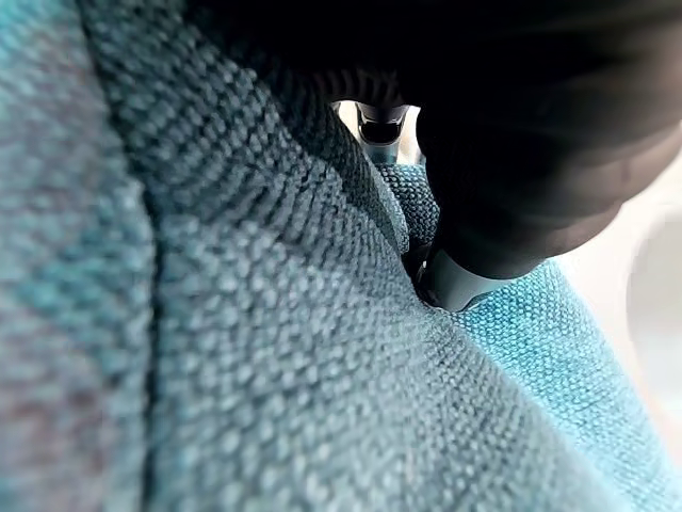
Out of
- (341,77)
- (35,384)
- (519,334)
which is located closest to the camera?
(35,384)

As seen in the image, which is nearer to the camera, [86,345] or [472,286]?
[86,345]

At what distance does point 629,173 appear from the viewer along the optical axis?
51mm

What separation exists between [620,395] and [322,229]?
0.098 m

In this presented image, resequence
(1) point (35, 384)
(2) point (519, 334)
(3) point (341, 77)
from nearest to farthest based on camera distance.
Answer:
(1) point (35, 384), (3) point (341, 77), (2) point (519, 334)

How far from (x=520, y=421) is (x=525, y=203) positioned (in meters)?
0.049

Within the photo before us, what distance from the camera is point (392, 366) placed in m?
0.066

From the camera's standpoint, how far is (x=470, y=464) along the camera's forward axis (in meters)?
0.064

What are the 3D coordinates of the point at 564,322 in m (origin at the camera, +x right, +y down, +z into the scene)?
(0.064, 0.014, 0.100)

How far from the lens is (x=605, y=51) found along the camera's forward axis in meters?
0.040

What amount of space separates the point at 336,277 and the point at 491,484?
0.049m

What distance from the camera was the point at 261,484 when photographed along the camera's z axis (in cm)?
4.3

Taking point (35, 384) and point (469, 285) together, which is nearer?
point (35, 384)

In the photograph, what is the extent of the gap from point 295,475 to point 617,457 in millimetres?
93

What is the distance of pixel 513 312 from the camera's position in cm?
9.9

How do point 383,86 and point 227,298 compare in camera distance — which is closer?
point 227,298

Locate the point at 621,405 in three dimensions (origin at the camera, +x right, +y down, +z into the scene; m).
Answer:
(0.077, 0.037, 0.094)

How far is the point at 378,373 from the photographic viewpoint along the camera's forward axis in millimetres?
62

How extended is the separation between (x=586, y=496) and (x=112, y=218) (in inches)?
4.15

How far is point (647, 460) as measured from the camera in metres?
0.090

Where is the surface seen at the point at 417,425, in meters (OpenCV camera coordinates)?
(0.013, 0.028, 0.063)

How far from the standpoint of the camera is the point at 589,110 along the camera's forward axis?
44 millimetres

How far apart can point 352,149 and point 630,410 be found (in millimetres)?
105
